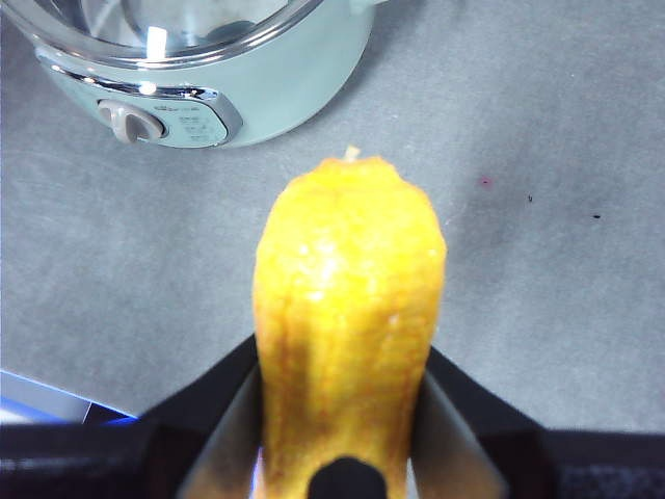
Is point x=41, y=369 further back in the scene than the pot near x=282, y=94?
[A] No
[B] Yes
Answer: [B]
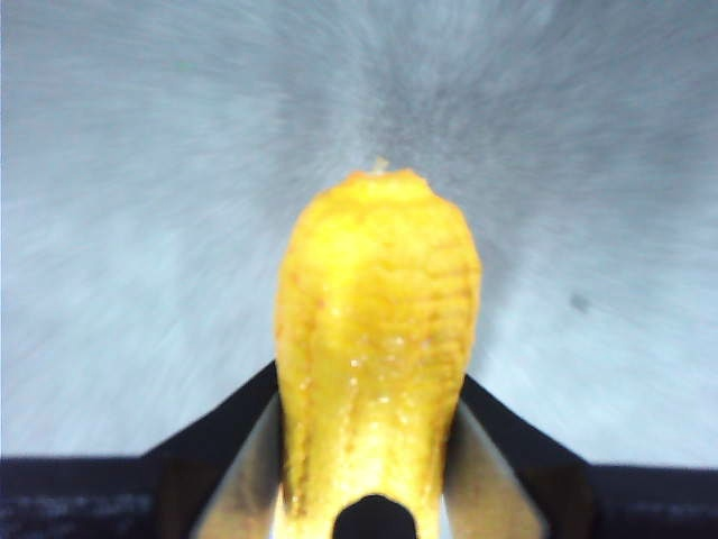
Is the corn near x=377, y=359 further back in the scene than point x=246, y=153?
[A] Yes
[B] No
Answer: [B]
